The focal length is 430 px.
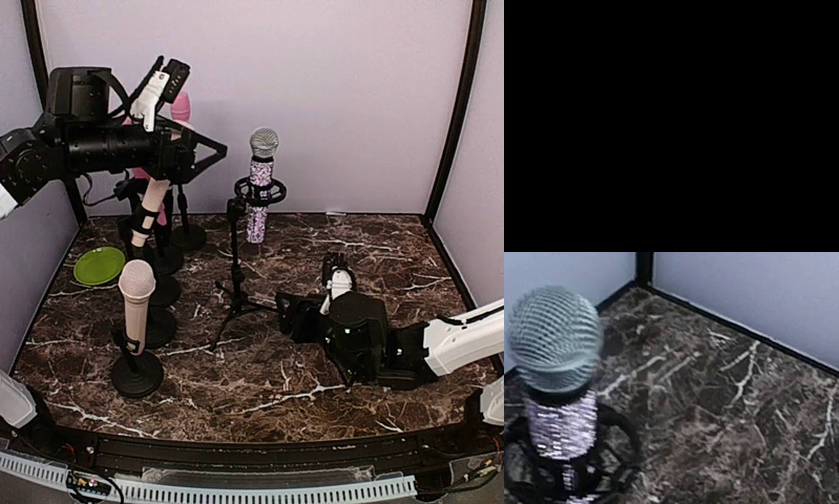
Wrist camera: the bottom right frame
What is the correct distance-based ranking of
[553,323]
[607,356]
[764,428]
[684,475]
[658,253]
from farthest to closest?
[658,253]
[607,356]
[764,428]
[684,475]
[553,323]

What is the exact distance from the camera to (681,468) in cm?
62.4

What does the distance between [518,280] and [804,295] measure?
52.6 centimetres

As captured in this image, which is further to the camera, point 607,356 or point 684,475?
point 607,356

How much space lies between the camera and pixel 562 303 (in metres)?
0.214

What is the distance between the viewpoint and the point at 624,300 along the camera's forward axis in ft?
2.908

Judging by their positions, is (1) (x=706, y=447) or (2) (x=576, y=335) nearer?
(2) (x=576, y=335)

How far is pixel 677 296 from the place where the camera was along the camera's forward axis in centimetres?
95.8

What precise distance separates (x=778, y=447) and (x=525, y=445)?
0.472m

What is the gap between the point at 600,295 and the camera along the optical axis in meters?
0.890

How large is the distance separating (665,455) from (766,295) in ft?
1.323

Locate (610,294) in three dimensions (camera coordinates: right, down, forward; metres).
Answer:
(-0.131, -0.180, 0.920)

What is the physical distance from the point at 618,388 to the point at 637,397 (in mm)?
37

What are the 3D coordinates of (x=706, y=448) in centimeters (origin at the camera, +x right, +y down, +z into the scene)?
(5.4, 10.7, 65.1)

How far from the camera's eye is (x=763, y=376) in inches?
30.07

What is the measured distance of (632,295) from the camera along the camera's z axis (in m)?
0.902

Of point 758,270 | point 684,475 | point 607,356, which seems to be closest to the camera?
point 684,475

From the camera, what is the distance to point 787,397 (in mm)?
734

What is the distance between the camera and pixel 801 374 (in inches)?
30.52

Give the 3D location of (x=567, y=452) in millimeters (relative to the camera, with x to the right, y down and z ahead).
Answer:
(-62, 46, 258)

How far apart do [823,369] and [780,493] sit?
34.3cm

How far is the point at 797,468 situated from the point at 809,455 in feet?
0.105

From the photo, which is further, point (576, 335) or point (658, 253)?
point (658, 253)
